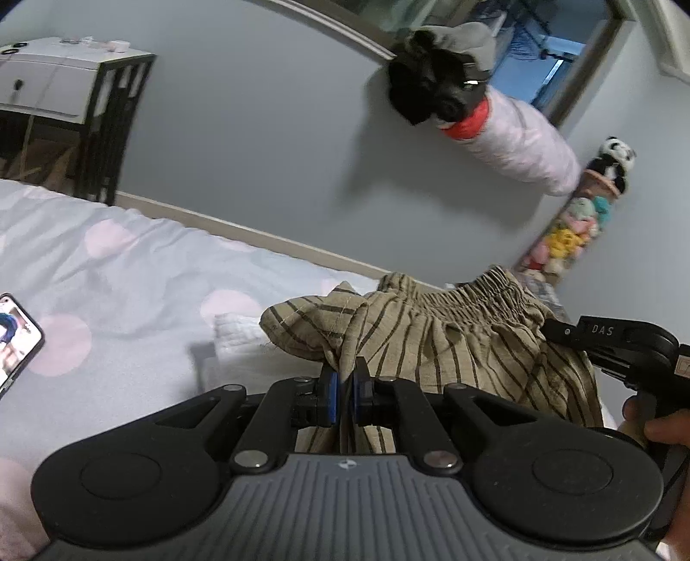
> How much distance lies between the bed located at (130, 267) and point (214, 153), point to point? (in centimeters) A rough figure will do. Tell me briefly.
My estimate is 90 cm.
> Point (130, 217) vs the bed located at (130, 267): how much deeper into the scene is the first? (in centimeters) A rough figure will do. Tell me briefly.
by 5 cm
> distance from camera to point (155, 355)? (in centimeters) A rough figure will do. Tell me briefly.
The camera is 25 cm from point (155, 355).
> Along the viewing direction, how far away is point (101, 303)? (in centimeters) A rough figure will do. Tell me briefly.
About 24 cm.
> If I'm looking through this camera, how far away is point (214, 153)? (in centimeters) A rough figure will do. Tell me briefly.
Looks like 103 cm.
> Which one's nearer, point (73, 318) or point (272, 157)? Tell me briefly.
Pretty sure it's point (73, 318).
